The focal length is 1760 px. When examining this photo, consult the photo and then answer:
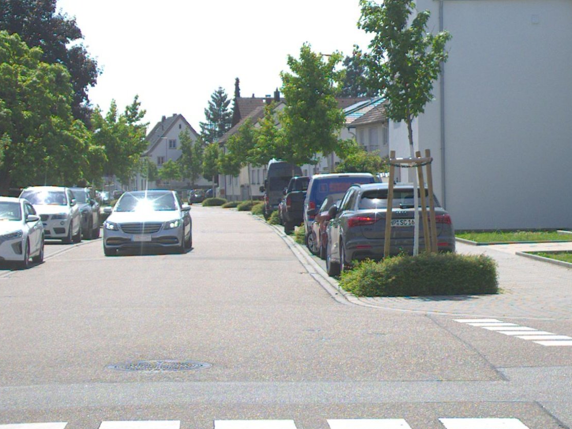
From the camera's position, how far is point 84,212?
51003 mm

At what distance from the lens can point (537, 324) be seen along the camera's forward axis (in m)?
18.7

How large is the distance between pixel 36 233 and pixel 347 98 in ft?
49.5

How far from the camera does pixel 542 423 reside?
36.0 ft

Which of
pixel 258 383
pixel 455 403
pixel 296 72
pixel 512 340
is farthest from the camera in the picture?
pixel 296 72

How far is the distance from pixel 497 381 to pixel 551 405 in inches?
62.9

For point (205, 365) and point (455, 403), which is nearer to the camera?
point (455, 403)

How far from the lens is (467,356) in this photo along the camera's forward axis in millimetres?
14716

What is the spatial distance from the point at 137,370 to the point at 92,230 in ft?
129

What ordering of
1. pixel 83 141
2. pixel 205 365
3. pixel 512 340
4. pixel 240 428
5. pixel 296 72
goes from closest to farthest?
pixel 240 428
pixel 205 365
pixel 512 340
pixel 296 72
pixel 83 141

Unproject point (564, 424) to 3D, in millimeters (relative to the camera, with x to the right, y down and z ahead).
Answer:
(1755, 1311, 11026)

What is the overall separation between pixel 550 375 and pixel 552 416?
2265 millimetres

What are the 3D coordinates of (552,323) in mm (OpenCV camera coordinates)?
(2832, 1148, 18602)

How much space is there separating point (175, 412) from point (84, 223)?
3979 centimetres

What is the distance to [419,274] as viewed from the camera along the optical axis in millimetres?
23995

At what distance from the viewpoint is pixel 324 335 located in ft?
55.6

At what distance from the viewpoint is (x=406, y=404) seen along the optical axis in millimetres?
11828

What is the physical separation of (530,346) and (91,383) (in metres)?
4.39

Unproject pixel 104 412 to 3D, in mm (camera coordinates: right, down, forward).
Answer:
(-1174, 1277, 11412)

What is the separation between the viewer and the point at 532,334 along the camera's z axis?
1695cm

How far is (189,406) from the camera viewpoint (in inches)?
462

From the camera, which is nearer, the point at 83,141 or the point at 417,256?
the point at 417,256

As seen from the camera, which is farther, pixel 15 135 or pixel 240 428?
pixel 15 135
